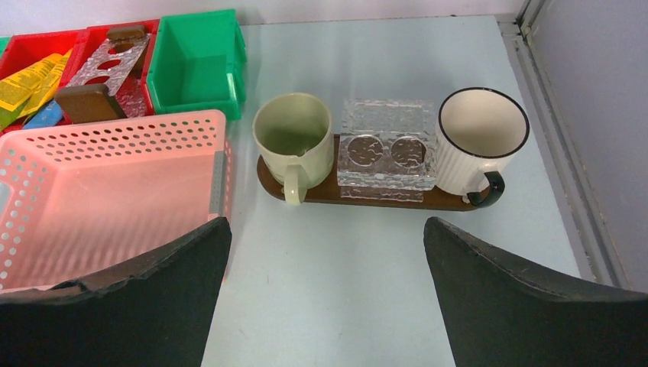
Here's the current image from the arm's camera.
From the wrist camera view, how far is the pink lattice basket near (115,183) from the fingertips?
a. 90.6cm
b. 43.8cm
b
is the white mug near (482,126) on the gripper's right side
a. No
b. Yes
b
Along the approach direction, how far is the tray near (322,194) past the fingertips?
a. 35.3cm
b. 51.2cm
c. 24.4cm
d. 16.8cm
d
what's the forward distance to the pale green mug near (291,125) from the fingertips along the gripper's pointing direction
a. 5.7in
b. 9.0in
b
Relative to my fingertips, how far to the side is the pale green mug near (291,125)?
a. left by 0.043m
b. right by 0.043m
a
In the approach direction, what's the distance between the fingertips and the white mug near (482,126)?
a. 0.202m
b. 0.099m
a
